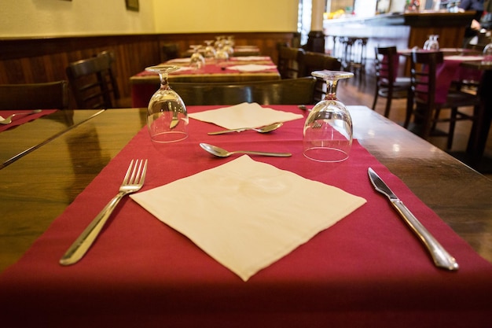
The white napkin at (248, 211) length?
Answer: Roughly 269 mm
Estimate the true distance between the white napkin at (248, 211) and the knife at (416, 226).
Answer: Roughly 178 mm
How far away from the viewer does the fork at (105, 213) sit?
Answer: Roughly 444 mm
